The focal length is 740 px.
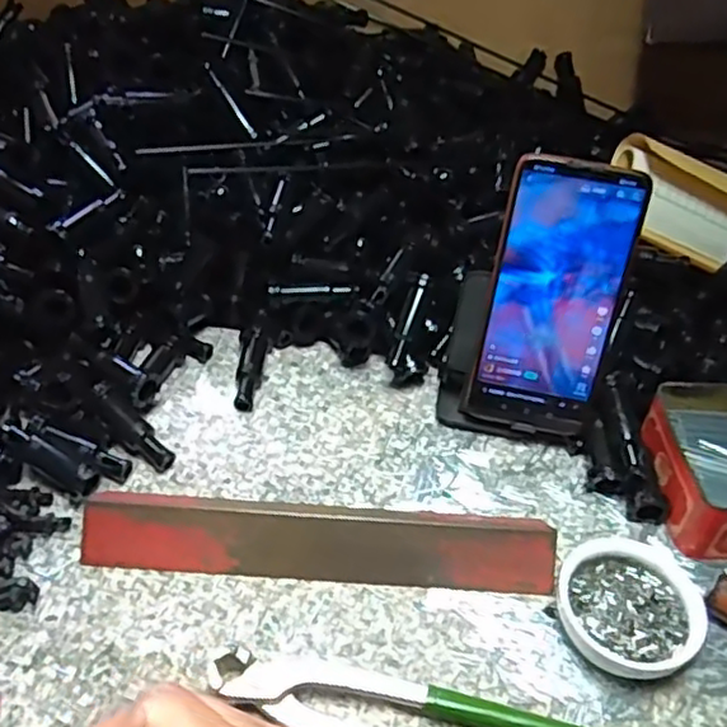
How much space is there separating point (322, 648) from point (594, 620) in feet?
0.471

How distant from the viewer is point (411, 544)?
41.1cm

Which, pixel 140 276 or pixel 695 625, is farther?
pixel 140 276

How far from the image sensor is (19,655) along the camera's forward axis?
1.229 ft

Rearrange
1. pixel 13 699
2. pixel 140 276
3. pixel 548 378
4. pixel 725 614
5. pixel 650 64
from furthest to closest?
pixel 650 64 → pixel 140 276 → pixel 548 378 → pixel 725 614 → pixel 13 699

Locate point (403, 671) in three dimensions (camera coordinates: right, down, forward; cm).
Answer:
(2.0, 15.7, 37.8)

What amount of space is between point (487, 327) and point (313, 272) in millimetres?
152

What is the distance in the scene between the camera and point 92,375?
47.3 centimetres

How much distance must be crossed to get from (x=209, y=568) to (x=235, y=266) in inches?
9.04

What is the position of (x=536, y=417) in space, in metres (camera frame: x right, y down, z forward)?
(0.112, 0.035, 0.479)

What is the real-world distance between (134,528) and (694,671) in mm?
310

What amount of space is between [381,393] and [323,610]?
0.561ft

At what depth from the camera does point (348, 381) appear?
1.742ft

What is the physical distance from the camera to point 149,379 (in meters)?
0.479

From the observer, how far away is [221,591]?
0.406 metres

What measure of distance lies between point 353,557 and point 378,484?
0.208 ft

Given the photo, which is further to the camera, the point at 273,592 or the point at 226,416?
the point at 226,416

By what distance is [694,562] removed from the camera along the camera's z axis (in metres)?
0.435

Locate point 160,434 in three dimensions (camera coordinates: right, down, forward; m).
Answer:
(-0.131, 0.046, 0.483)

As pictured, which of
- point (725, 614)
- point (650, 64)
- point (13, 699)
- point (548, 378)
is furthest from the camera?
point (650, 64)

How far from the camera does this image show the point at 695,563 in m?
0.435

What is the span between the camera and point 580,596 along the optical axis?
15.89 inches

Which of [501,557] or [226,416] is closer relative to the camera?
[501,557]
